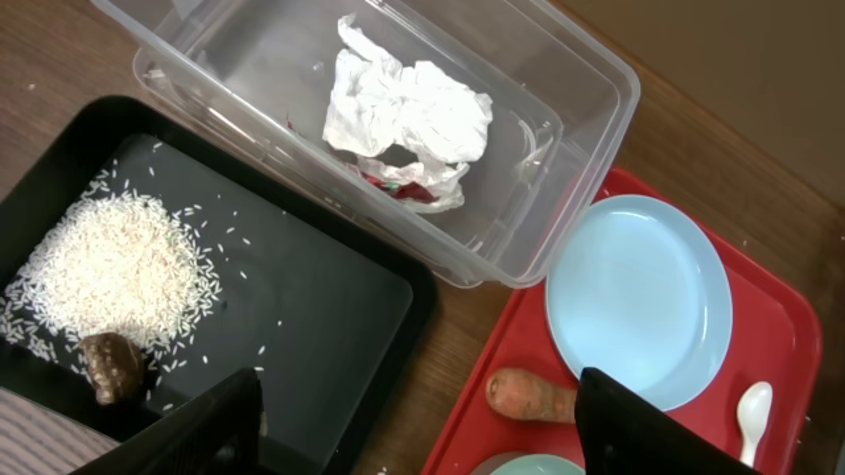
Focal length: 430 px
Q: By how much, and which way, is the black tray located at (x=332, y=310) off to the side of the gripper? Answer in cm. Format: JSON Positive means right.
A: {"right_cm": -6.9}
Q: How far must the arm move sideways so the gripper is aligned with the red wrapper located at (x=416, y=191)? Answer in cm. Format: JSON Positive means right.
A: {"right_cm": -0.4}
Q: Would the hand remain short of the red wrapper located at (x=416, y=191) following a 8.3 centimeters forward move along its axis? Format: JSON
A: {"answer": true}
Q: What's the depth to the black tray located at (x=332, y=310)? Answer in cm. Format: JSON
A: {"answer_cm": 32.6}
